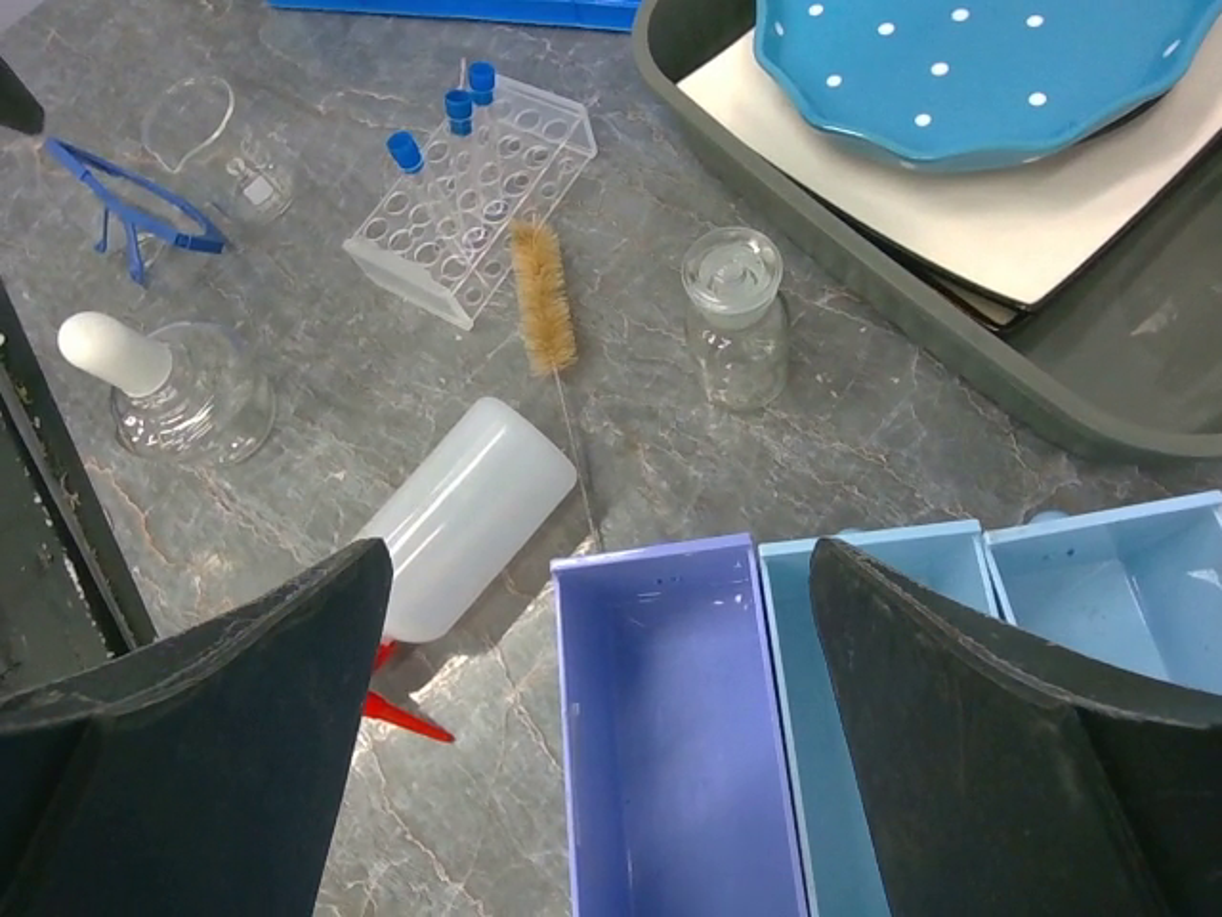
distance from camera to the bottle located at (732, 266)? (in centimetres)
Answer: 28.6 cm
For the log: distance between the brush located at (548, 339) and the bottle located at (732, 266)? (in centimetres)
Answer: 11.7 cm
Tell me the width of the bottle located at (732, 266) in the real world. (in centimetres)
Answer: 4.0 cm
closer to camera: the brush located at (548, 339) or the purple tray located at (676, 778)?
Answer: The purple tray
